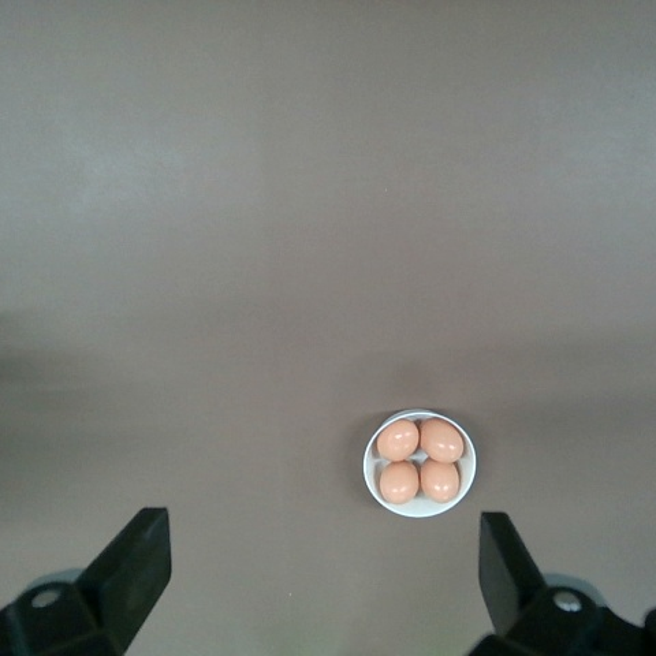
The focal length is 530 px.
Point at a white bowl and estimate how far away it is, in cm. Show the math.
Pixel: (420, 506)
Opposite edges: (364, 463), (474, 463)
Size in the image = 474 − 364 = 110 px
True size ≈ 11.7 cm
Distance from the camera = focal length × true size ÷ size in the image = 530 × 11.7 ÷ 110 = 56.4 cm
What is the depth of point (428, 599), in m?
0.633
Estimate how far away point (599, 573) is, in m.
0.628
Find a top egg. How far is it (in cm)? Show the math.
Pixel: (398, 438)
Opposite edges: (382, 456), (414, 424)
Size in the image = √((414 − 382)² + (456 − 424)²) = 45 px
True size ≈ 4.8 cm
Distance from the camera = focal length × true size ÷ size in the image = 530 × 4.8 ÷ 45 = 56.5 cm
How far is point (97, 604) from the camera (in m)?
0.112
